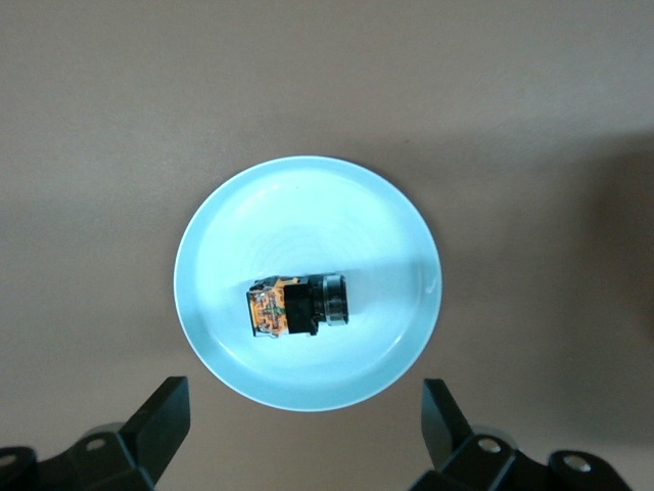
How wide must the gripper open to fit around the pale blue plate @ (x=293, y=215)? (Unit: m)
0.185 meters
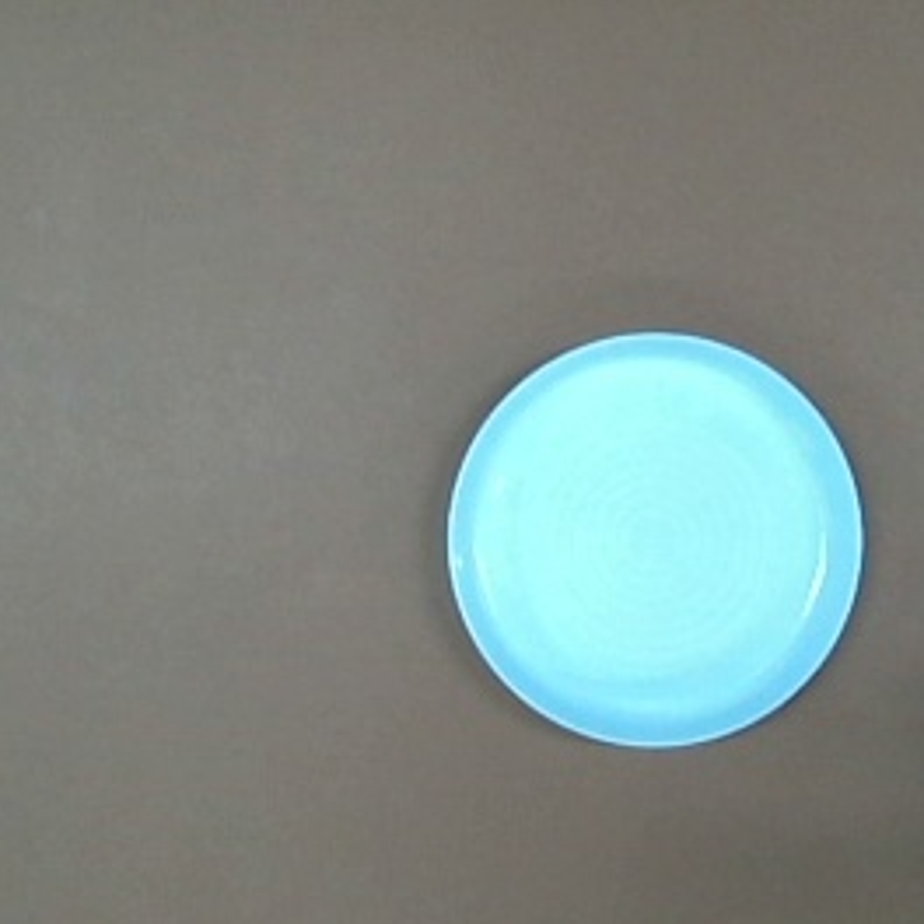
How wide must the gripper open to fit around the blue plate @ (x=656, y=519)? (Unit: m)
0.187 meters
